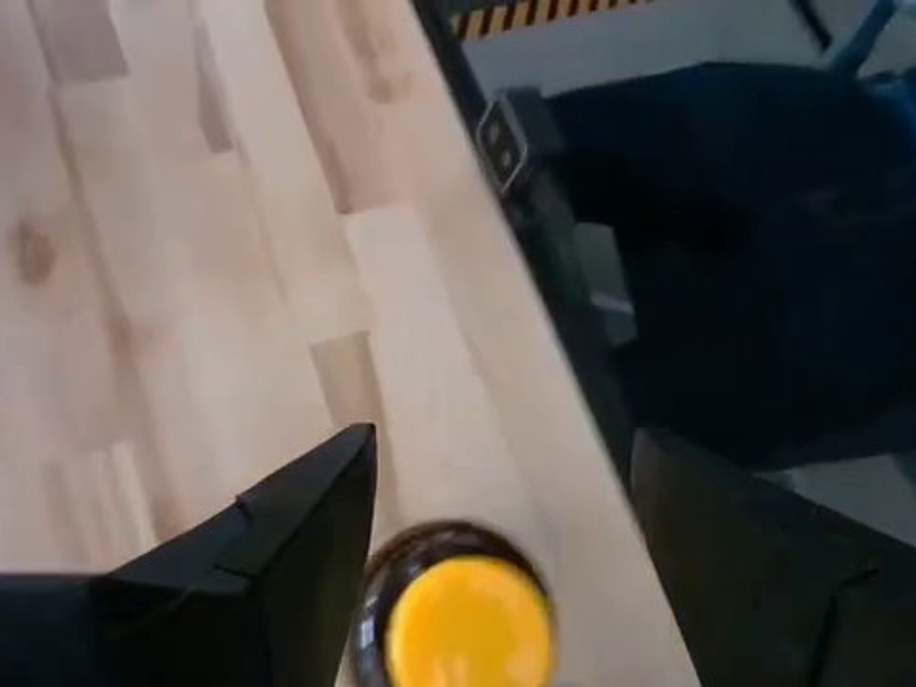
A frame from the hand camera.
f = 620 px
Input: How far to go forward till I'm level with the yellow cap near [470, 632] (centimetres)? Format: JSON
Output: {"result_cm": 4.3}
